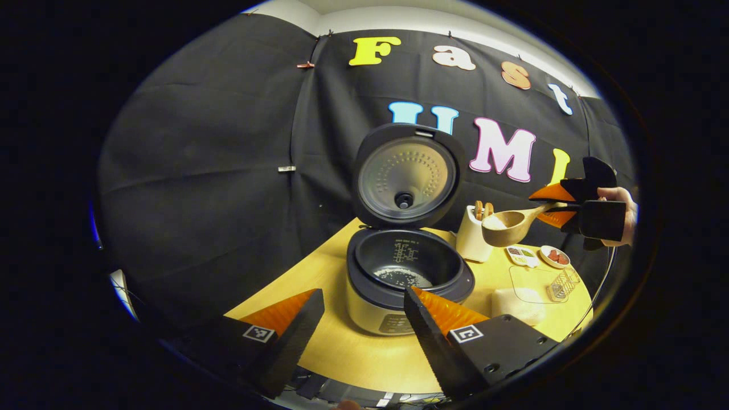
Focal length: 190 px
Query: Judging by depth only, is the surface at (x=336, y=224) nearer to the viewer than the surface at (x=218, y=137)?
Result: Nope
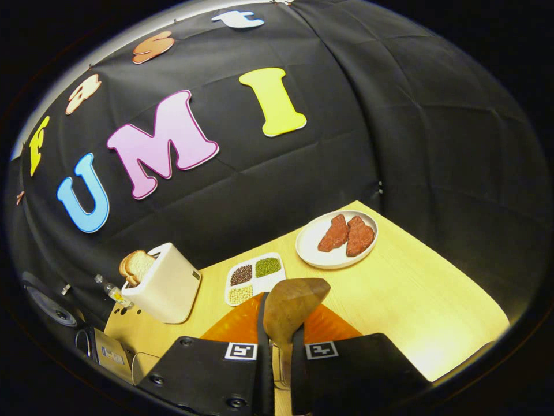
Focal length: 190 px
Query: Judging by depth only, is the wooden spoon seen at (x=292, y=309) nearer to the viewer than the surface at (x=142, y=291)?
Result: Yep
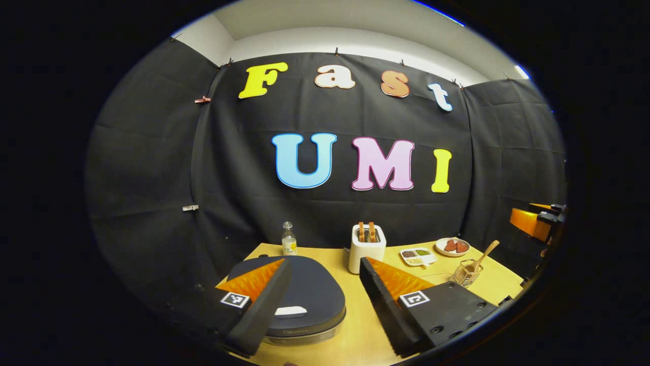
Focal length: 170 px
Query: Judging by depth only, is the white toaster seen at (x=367, y=246) nearer to the viewer than the plate seen at (x=442, y=247)?
Result: Yep
